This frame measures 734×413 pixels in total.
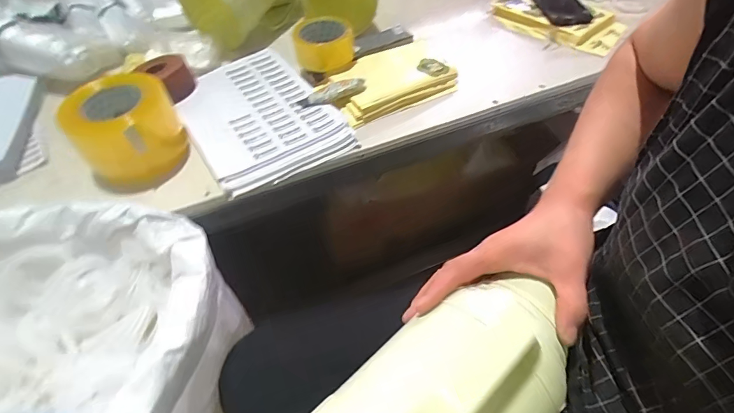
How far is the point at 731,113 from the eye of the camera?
21.3cm

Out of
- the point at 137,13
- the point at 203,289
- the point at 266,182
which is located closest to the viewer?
the point at 203,289

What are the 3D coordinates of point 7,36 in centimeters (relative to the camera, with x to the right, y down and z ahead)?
(-65.2, -30.8, 73.3)

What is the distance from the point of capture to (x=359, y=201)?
2.967 feet

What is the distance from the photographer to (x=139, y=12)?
0.860 metres

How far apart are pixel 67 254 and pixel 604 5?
102.7 cm

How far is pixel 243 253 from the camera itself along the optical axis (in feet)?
2.881

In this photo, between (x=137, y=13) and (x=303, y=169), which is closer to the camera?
(x=303, y=169)

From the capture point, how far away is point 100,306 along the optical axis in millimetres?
440

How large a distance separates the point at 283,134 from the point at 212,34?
0.413 meters

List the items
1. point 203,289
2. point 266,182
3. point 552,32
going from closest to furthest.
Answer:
point 203,289
point 266,182
point 552,32

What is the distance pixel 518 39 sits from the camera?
78.7 cm

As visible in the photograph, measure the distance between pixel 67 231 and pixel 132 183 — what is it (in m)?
0.171

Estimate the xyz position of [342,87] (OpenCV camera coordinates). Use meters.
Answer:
(-0.039, -0.189, 0.643)

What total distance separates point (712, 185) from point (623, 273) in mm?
83

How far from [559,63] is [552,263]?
1.782 ft

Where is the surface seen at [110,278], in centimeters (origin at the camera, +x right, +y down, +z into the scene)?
(-28.0, 7.8, 44.1)

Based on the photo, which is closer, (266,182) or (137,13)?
(266,182)

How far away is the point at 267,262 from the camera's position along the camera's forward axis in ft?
2.998

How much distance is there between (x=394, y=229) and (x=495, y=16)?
0.503m

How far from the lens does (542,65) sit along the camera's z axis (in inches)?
29.00

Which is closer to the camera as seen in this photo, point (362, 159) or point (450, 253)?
point (362, 159)

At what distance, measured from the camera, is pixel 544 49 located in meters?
0.741
